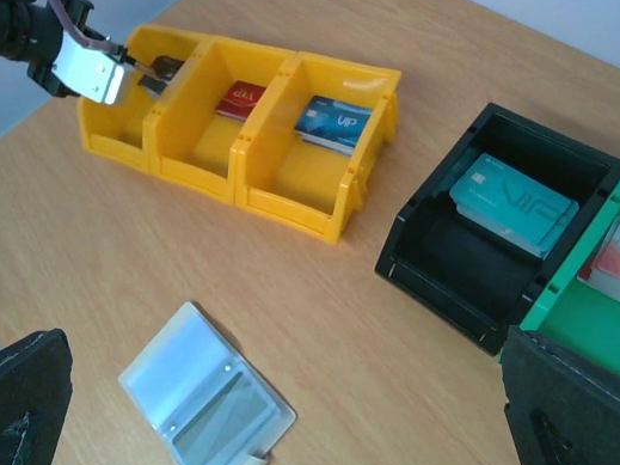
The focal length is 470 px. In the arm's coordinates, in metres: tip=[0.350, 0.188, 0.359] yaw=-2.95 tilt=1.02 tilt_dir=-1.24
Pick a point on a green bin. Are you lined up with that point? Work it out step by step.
Green bin: pixel (585, 324)
Spot straight below the gripper: (381, 449)
Gap right in the picture ≈ 0.177 m
Gap up in the picture ≈ 0.089 m
Picture right, in the arm's axes = (cos(yaw), sin(yaw)) = (cos(-2.95), sin(-2.95)) = (-0.982, -0.190)
Picture up, in the arm's axes = (-sin(yaw), cos(yaw)) = (0.190, -0.982)
Move = gap right · picture right + gap up · picture up = 0.177 · (-0.982, -0.190) + 0.089 · (0.190, -0.982) = (-0.157, -0.121) m
Target = tip + move = (0.350, 0.188) + (-0.157, -0.121) = (0.193, 0.067) m
Distance to move = √((-0.157)² + (-0.121)²) = 0.198 m
Lined up (within 0.02 m)? 0.198 ≥ 0.02, so no
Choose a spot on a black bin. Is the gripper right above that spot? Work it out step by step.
Black bin: pixel (464, 267)
Spot straight below the gripper: (381, 449)
Gap right in the picture ≈ 0.091 m
Gap up in the picture ≈ 0.150 m
Picture right, in the arm's axes = (cos(yaw), sin(yaw)) = (cos(-2.95), sin(-2.95)) = (-0.982, -0.190)
Picture up, in the arm's axes = (-sin(yaw), cos(yaw)) = (0.190, -0.982)
Move = gap right · picture right + gap up · picture up = 0.091 · (-0.982, -0.190) + 0.150 · (0.190, -0.982) = (-0.061, -0.165) m
Target = tip + move = (0.350, 0.188) + (-0.061, -0.165) = (0.289, 0.023) m
Distance to move = √((-0.061)² + (-0.165)²) = 0.176 m
Lined up (within 0.02 m)? 0.176 ≥ 0.02, so no
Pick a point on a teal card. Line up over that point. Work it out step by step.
Teal card: pixel (513, 201)
Spot straight below the gripper: (381, 449)
Gap right in the picture ≈ 0.138 m
Gap up in the picture ≈ 0.193 m
Picture right, in the arm's axes = (cos(yaw), sin(yaw)) = (cos(-2.95), sin(-2.95)) = (-0.982, -0.190)
Picture up, in the arm's axes = (-sin(yaw), cos(yaw)) = (0.190, -0.982)
Move = gap right · picture right + gap up · picture up = 0.138 · (-0.982, -0.190) + 0.193 · (0.190, -0.982) = (-0.099, -0.216) m
Target = tip + move = (0.350, 0.188) + (-0.099, -0.216) = (0.251, -0.028) m
Distance to move = √((-0.099)² + (-0.216)²) = 0.238 m
Lined up to begin with (within 0.02 m)? 0.238 ≥ 0.02, so no
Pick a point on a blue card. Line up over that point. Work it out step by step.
Blue card: pixel (331, 122)
Spot straight below the gripper: (381, 449)
Gap right in the picture ≈ -0.021 m
Gap up in the picture ≈ 0.322 m
Picture right, in the arm's axes = (cos(yaw), sin(yaw)) = (cos(-2.95), sin(-2.95)) = (-0.982, -0.190)
Picture up, in the arm's axes = (-sin(yaw), cos(yaw)) = (0.190, -0.982)
Move = gap right · picture right + gap up · picture up = -0.021 · (-0.982, -0.190) + 0.322 · (0.190, -0.982) = (0.082, -0.312) m
Target = tip + move = (0.350, 0.188) + (0.082, -0.312) = (0.432, -0.124) m
Distance to move = √(0.082² + (-0.312)²) = 0.323 m
Lined up to begin with (within 0.02 m)? 0.323 ≥ 0.02, so no
